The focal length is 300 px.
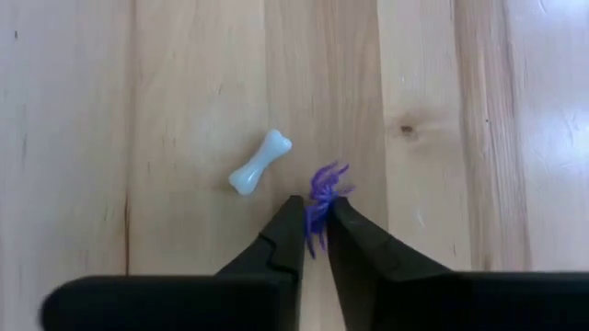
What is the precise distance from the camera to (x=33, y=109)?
0.093m

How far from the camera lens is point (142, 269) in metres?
0.097

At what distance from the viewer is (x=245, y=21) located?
10.2cm

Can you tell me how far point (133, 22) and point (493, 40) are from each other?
13.0 cm

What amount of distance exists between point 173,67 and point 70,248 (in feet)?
0.219

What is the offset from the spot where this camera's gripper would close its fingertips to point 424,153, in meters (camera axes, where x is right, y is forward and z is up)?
(0.038, 0.001, 0.023)

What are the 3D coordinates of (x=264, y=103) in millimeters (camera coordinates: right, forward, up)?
(-9, 102, 21)

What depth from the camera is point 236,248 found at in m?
0.101

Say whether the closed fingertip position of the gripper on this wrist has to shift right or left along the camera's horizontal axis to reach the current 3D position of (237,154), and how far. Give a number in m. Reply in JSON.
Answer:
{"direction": "left", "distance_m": 0.029}

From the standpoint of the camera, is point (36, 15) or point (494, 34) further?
point (494, 34)

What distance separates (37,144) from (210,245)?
0.205ft

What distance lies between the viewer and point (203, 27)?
100 millimetres

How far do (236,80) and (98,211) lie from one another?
2.43 inches

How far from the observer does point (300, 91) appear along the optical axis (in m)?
0.104

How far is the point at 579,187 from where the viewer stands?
4.65 inches

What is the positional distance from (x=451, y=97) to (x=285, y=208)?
7.5 centimetres

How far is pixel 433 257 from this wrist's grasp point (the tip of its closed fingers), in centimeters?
4.5

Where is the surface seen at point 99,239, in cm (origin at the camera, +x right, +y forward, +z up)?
(-6.2, 9.5, -2.4)

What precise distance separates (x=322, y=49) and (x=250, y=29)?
0.084 feet

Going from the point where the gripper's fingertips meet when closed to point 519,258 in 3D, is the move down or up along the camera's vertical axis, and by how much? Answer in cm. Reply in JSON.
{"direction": "down", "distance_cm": 1.8}

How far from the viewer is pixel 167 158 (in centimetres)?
9.8

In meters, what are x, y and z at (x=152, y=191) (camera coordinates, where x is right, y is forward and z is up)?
(-0.046, 0.098, -0.009)

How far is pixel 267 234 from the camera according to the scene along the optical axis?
0.075 m
